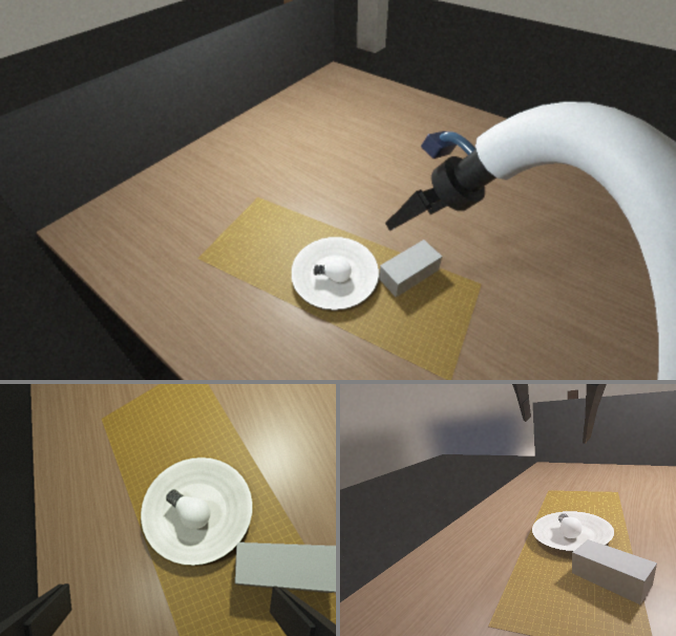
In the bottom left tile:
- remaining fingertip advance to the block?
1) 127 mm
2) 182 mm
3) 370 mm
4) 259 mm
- 2
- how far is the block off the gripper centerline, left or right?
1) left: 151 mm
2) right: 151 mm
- 2
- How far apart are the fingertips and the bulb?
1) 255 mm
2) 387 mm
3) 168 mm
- 1
